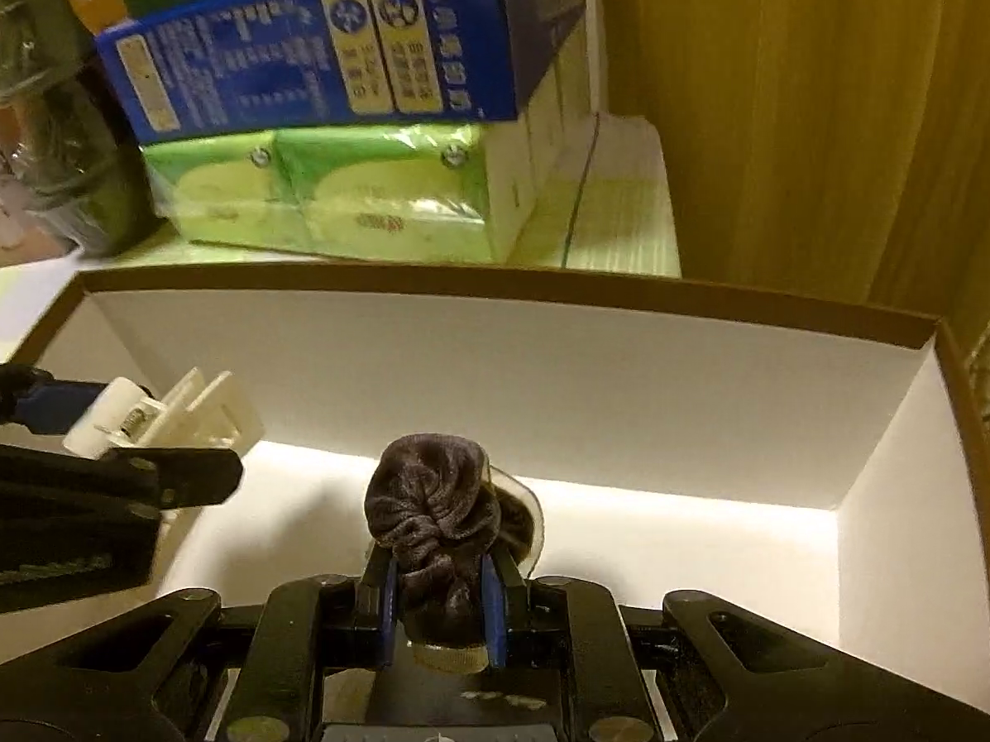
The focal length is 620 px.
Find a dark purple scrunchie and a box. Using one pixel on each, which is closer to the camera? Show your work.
Dark purple scrunchie: at (432, 510), depth ≈ 12.3 cm
Box: at (456, 36), depth ≈ 24.7 cm
Comparison: 12.3 < 24.7
Closer: dark purple scrunchie
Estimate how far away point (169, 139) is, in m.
0.356
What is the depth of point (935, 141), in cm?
37.8
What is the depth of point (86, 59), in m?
0.322
